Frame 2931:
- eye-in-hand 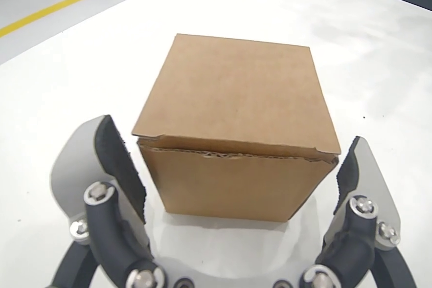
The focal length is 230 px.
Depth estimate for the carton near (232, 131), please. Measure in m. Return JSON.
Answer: {"estimate_m": 0.096}
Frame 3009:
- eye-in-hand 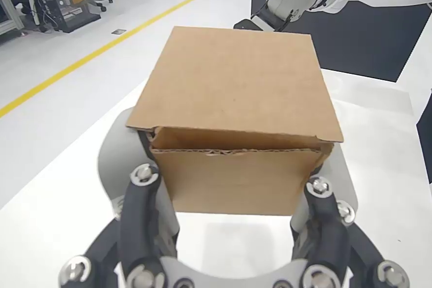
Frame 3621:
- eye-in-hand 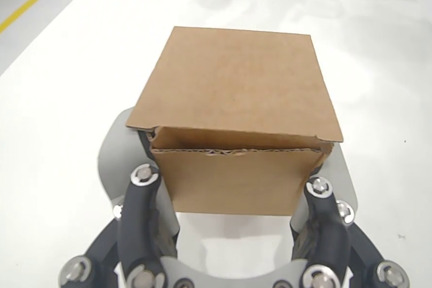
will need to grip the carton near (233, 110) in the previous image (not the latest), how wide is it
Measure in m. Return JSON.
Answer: {"estimate_m": 0.085}
